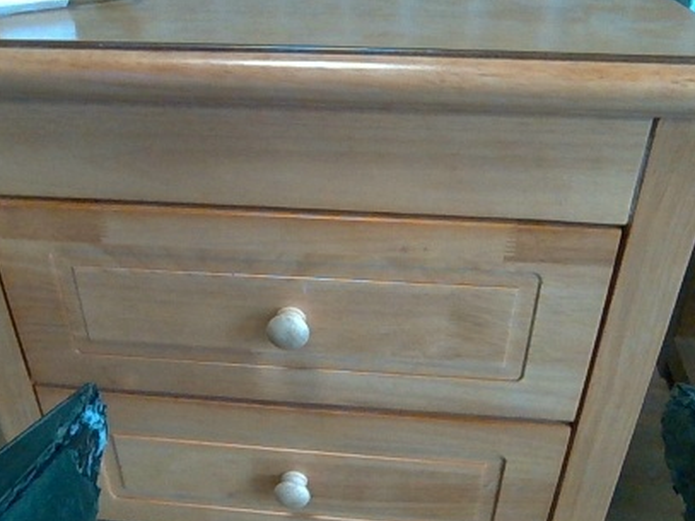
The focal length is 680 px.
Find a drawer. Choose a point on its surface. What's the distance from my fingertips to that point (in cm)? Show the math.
Where the fingertips would meet: at (368, 400), depth ≈ 10.0 cm
Drawer: at (426, 315), depth ≈ 40.8 cm
Ahead = object depth − fingertip depth = 40.8 − 10.0 = 30.8 cm
Right of the fingertips ≈ 5.8 cm
Down from the fingertips ≈ 1.8 cm
Total distance = √(ahead² + right² + down²) = √(30.8² + 5.8² + 1.8²) = 31.4 cm
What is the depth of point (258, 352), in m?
0.44
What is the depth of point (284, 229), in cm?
38.7
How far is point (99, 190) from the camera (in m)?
0.39
